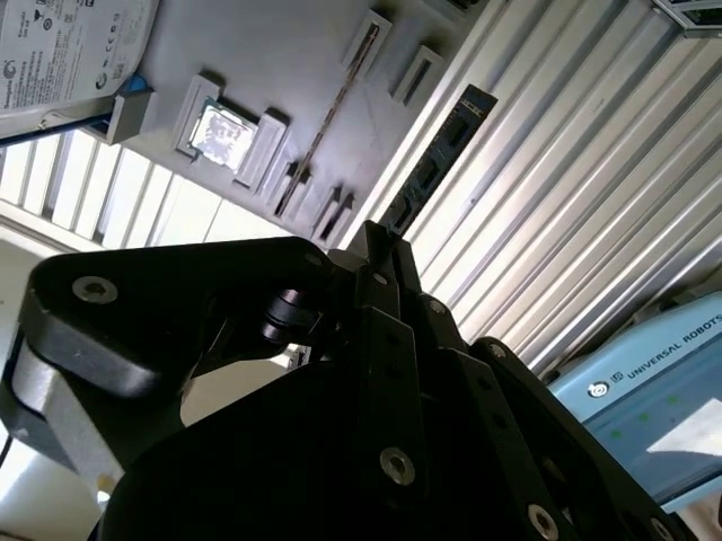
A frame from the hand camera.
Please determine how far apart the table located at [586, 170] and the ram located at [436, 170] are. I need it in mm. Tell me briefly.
About 217 mm, straight-line.
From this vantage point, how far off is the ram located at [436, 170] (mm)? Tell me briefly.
The depth is 149 mm.
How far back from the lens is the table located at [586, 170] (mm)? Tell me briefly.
Approximately 315 mm.
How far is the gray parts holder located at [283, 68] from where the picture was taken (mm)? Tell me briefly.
Estimated at 281 mm.
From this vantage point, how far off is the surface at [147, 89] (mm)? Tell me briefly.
Maybe 283 mm.
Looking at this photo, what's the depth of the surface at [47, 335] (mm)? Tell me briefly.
The surface at [47, 335] sits about 66 mm away.
